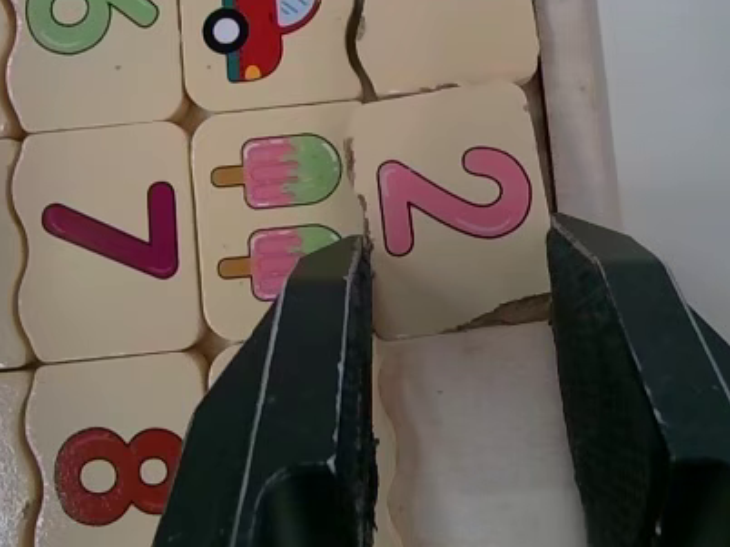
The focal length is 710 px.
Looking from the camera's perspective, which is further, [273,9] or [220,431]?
[273,9]

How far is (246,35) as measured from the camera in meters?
0.109

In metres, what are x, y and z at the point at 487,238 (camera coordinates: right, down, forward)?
(0.018, -0.005, 0.106)

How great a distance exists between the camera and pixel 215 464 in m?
0.063

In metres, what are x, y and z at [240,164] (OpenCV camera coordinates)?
(-0.019, -0.017, 0.110)

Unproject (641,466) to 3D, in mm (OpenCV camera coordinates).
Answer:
(25, 17, 65)

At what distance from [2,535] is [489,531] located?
75 millimetres

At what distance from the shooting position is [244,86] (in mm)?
110

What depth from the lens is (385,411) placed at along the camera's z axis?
110mm

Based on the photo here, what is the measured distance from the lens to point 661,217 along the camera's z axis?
0.360 feet

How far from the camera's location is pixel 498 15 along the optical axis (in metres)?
0.106

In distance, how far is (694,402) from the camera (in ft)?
0.208

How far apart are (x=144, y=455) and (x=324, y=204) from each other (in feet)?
0.154

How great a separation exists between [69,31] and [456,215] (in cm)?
6.8

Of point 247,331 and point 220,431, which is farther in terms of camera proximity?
point 247,331

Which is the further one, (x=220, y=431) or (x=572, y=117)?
(x=572, y=117)

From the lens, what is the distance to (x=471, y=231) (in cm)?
10.6

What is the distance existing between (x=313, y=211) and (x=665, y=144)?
2.23 inches

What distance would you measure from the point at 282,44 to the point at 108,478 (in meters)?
0.072

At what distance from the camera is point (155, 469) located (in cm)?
11.1

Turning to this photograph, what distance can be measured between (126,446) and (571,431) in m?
0.066
